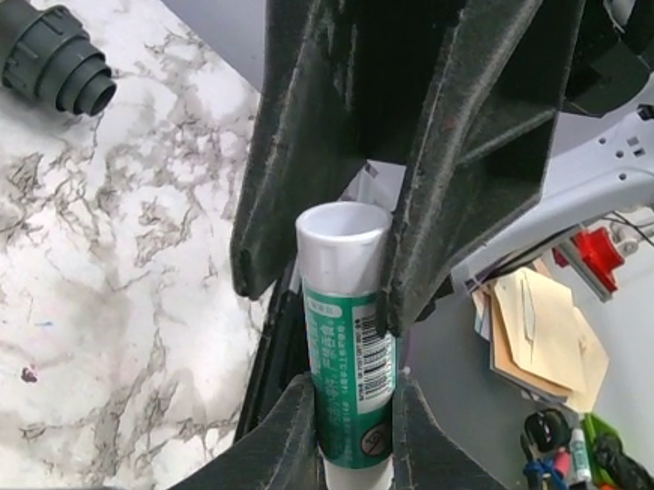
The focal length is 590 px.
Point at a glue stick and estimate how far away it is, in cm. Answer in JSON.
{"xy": [342, 235], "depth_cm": 11.1}
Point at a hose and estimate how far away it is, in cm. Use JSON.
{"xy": [47, 60], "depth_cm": 38.6}
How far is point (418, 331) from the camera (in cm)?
70.2
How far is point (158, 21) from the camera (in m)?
0.595
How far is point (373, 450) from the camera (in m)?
0.139
